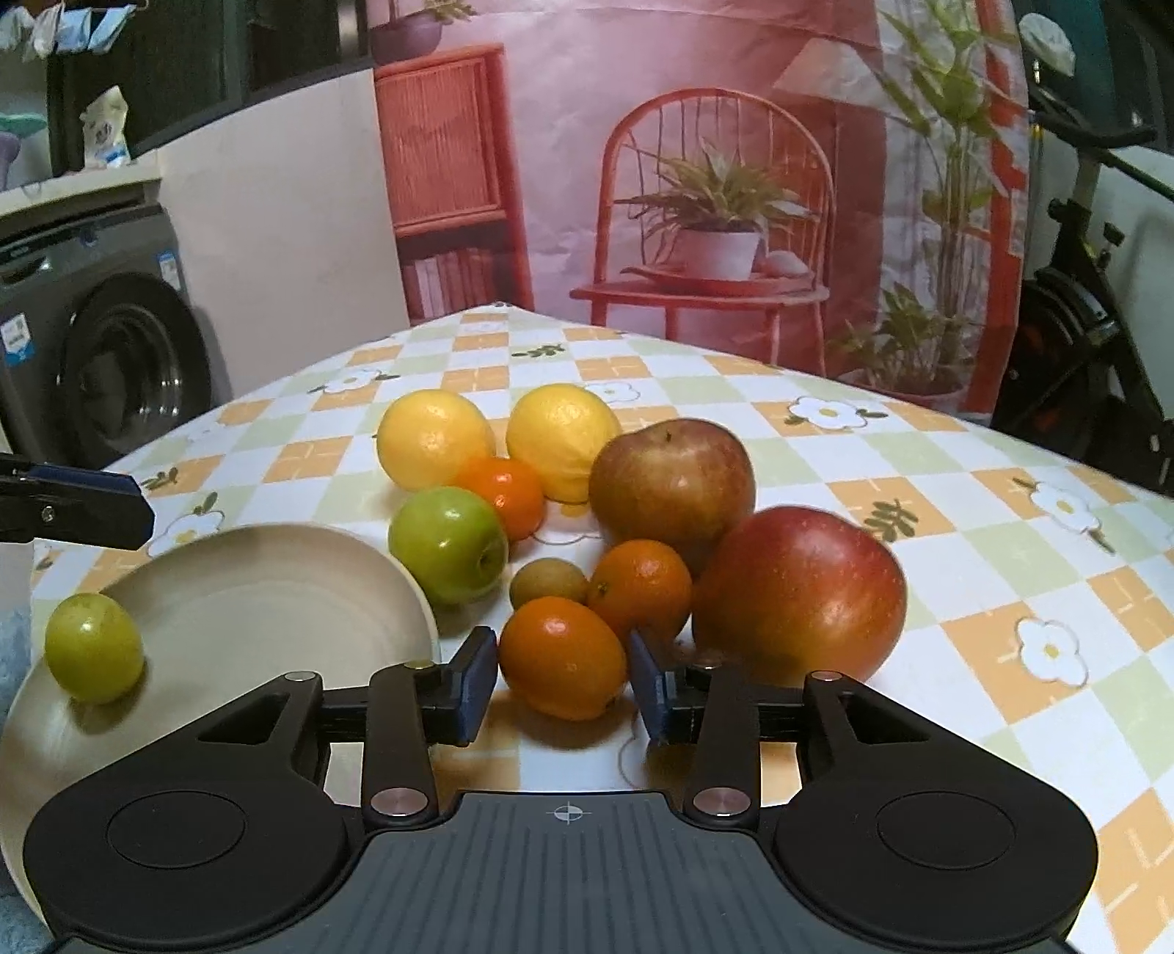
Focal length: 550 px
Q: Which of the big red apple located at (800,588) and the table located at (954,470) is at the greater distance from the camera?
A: table
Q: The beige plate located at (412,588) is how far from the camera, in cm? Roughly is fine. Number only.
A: 18
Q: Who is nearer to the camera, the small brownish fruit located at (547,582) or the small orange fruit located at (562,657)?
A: small orange fruit
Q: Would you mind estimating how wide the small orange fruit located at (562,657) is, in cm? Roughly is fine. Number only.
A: 4
